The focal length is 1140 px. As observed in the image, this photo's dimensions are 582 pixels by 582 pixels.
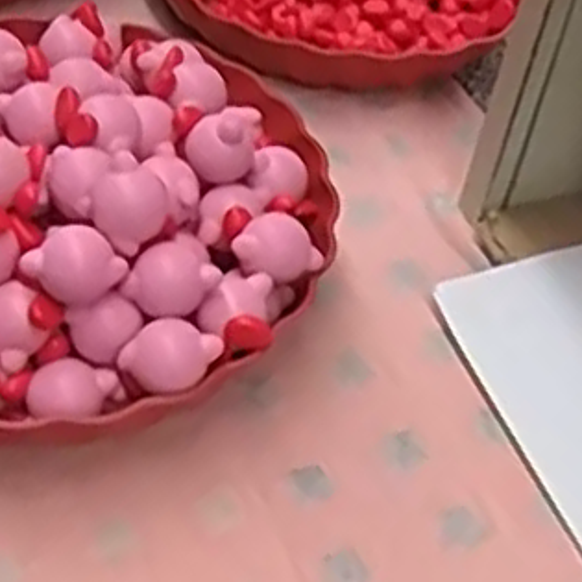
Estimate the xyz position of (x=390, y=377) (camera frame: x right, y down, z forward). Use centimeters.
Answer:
(4.3, 3.7, 50.5)

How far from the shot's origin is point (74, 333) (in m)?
0.434

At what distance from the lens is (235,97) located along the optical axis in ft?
1.759

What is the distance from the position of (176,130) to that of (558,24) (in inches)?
6.61

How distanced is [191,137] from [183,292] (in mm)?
78

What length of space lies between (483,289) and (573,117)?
9.0 cm

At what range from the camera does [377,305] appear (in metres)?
0.530

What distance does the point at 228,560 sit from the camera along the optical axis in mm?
439

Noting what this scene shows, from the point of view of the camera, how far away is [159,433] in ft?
1.534

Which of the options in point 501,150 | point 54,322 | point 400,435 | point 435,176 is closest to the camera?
point 54,322

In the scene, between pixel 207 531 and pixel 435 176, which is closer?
pixel 207 531

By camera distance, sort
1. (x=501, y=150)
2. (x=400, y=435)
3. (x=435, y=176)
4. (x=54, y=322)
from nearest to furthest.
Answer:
1. (x=54, y=322)
2. (x=400, y=435)
3. (x=501, y=150)
4. (x=435, y=176)

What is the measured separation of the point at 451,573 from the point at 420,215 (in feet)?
0.622

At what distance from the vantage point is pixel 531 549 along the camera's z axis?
1.496ft

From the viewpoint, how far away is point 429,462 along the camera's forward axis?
47.8 centimetres

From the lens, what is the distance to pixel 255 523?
451 millimetres

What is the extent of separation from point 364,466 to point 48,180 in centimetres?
17.2

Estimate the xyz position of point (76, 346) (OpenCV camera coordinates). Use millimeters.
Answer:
(-82, 21, 436)

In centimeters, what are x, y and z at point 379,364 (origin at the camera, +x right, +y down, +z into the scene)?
(3.9, 3.2, 51.0)

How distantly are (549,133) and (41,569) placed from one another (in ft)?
0.965

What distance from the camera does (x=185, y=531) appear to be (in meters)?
0.444

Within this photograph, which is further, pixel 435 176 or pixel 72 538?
pixel 435 176
